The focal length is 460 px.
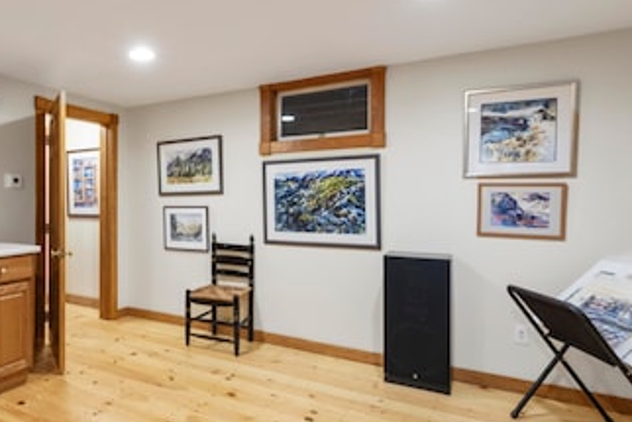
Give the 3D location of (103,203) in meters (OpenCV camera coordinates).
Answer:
(-2.18, -0.08, 4.29)

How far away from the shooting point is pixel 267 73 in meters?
3.60

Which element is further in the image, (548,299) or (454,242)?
(454,242)

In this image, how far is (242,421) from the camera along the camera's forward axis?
270cm

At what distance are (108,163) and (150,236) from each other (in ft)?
2.82

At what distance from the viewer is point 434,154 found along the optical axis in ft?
11.8

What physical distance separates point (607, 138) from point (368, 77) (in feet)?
4.82

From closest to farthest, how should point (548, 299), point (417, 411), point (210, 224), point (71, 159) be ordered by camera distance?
point (548, 299)
point (417, 411)
point (210, 224)
point (71, 159)

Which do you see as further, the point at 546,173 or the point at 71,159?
the point at 71,159

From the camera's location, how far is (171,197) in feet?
14.3

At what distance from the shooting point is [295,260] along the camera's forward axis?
399cm

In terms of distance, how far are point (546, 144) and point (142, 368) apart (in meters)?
3.12

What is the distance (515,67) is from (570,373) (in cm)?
187

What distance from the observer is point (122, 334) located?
403 cm

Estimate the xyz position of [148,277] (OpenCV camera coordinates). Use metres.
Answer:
(-1.77, 0.70, 4.53)

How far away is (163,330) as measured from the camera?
424 cm

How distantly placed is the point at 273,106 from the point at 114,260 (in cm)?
223

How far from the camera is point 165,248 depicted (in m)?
4.43

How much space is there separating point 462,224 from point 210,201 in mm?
2057

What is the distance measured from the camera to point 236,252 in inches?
163

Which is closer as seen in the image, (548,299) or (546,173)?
(548,299)

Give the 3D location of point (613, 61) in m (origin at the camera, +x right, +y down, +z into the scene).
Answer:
(1.65, -0.90, 3.27)

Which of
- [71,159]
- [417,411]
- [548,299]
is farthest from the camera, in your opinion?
[71,159]
